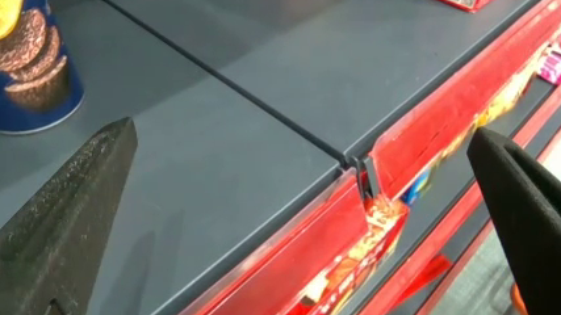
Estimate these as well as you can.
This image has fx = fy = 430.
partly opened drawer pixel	not in this picture
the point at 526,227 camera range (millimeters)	100
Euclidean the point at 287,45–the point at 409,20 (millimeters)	116
